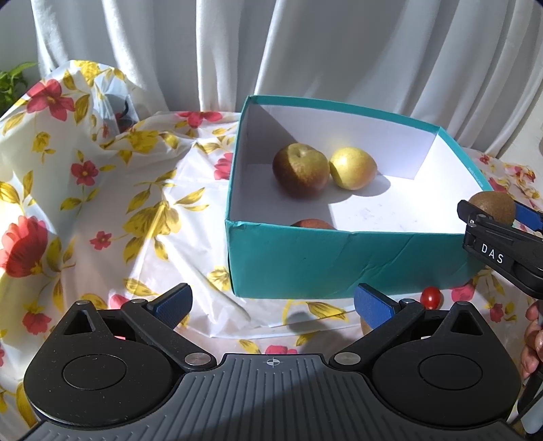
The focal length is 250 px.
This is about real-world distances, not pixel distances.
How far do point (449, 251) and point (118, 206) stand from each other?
14.90 inches

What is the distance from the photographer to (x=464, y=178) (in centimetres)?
26.2

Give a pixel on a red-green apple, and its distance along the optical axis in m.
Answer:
(300, 173), 0.282 m

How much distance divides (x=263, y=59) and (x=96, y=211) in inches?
13.69

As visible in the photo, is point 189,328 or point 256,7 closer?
point 189,328

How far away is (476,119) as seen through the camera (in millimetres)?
441

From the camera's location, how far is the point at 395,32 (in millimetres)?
327

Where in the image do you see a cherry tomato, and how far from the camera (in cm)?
(431,297), 22.1 cm

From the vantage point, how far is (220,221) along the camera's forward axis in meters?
0.290

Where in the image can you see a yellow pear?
(353,168)

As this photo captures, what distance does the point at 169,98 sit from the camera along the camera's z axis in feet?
1.414

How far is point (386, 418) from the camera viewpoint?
38 millimetres

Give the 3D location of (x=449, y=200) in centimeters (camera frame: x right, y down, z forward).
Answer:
(25.2, -3.3, 29.4)

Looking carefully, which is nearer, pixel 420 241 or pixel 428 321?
pixel 428 321

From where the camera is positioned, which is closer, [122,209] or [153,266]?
[153,266]

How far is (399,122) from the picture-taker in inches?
11.92

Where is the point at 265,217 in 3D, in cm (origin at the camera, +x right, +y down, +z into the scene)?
(-0.8, -0.8, 30.1)

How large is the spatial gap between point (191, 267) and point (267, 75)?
33.8 centimetres

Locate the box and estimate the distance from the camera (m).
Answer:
(339,261), 0.180 m

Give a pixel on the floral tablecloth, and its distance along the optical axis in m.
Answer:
(102,204), 0.293 m

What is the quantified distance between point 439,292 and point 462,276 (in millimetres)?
40

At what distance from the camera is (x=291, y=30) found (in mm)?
319

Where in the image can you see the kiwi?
[495,207]
